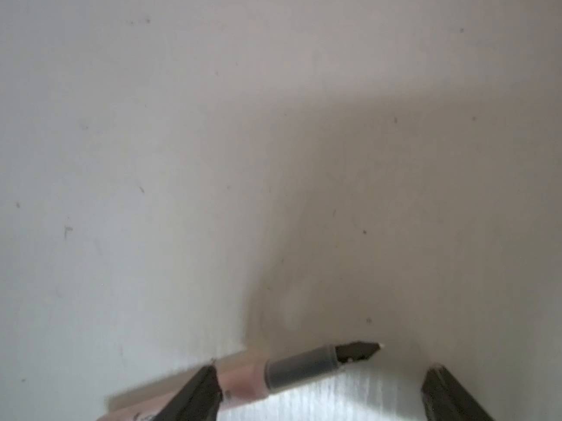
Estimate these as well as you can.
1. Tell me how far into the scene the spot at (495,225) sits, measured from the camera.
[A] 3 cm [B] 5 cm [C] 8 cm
C
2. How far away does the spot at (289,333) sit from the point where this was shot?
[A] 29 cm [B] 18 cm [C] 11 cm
C
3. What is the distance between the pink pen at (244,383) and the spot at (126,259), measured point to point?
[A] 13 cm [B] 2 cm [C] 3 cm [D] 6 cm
D
